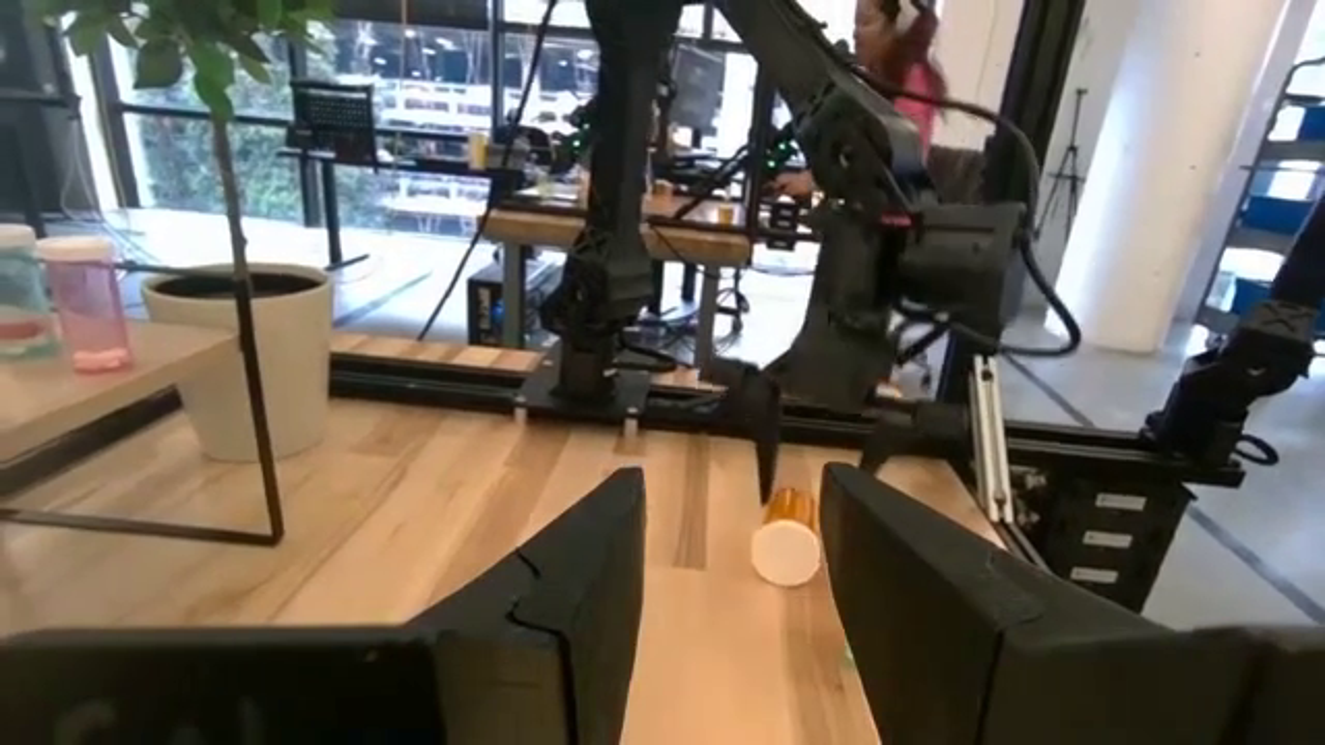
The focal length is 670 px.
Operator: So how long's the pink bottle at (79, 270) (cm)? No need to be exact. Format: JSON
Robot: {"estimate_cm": 6}
